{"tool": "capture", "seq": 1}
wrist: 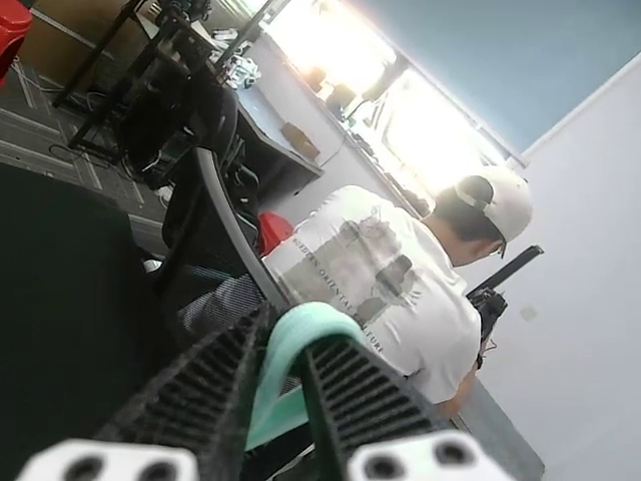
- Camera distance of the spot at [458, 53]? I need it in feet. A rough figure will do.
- 7 feet
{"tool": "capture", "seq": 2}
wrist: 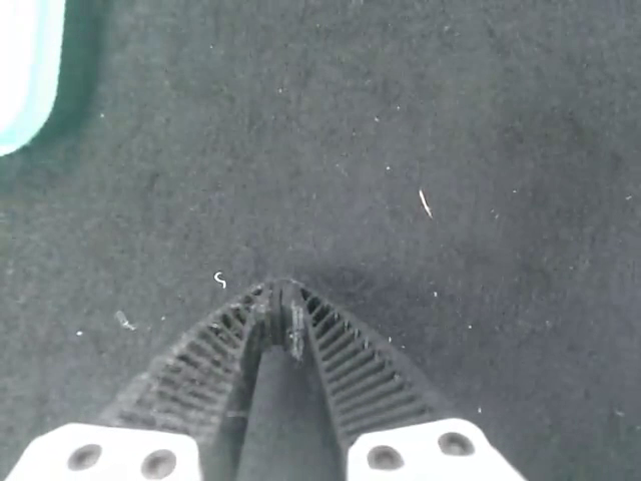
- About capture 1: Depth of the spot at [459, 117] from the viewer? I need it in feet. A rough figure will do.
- 7 feet
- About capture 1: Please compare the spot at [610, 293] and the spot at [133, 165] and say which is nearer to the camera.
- the spot at [610, 293]
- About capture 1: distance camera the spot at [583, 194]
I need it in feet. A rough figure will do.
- 6 feet
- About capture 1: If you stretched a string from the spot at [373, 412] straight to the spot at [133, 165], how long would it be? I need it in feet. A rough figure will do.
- 8 feet
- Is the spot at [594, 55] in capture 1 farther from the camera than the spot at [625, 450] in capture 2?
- yes
